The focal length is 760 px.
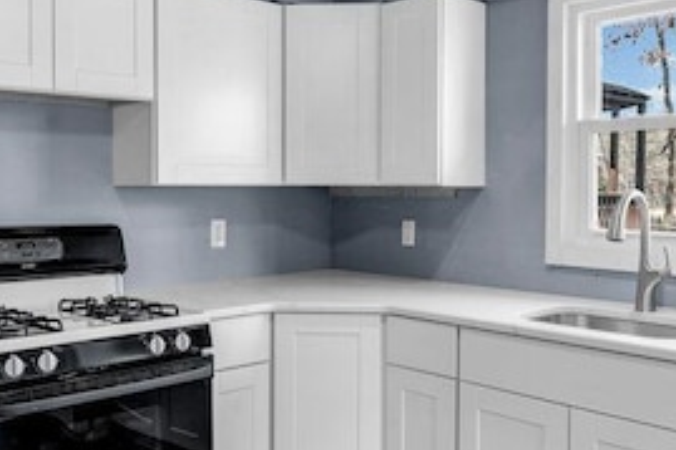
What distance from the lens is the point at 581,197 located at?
3049 millimetres

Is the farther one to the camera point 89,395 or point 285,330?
point 285,330

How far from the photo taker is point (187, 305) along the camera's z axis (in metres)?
2.73

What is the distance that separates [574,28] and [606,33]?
0.41ft

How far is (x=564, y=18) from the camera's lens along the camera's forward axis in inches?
120

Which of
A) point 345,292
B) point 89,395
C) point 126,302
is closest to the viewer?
point 89,395

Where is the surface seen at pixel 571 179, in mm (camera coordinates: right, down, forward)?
(914, -183, 3056)

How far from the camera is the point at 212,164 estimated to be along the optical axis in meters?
3.00

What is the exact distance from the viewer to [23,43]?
7.99ft

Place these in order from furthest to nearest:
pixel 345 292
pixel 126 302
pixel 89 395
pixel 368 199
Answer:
pixel 368 199, pixel 345 292, pixel 126 302, pixel 89 395

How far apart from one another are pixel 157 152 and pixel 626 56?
6.00 ft

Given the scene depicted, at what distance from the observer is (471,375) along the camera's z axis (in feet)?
8.27

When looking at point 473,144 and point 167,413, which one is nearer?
point 167,413

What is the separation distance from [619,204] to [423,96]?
2.91 ft

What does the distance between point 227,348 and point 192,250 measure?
2.42ft

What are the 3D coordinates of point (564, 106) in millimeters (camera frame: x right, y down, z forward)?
(889, -472, 3060)

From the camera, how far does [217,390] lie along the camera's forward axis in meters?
2.64

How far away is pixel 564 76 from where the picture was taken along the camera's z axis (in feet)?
10.0

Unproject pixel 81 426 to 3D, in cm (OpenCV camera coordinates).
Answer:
(-74, 58, 219)

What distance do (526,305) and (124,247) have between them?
1547 millimetres

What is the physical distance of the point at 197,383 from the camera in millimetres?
2480

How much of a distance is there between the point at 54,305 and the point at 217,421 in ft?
2.32

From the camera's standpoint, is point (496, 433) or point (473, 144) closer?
point (496, 433)
